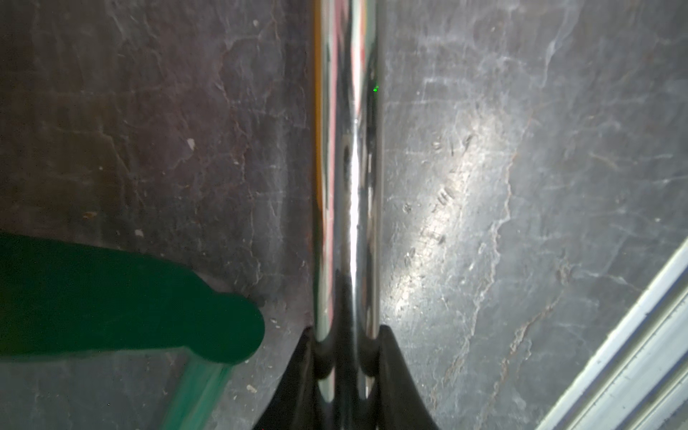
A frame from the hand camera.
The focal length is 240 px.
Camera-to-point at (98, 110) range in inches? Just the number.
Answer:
4
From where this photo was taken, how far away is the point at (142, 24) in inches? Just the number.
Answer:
4
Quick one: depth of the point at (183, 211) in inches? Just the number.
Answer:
4
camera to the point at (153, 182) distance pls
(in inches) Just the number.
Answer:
4
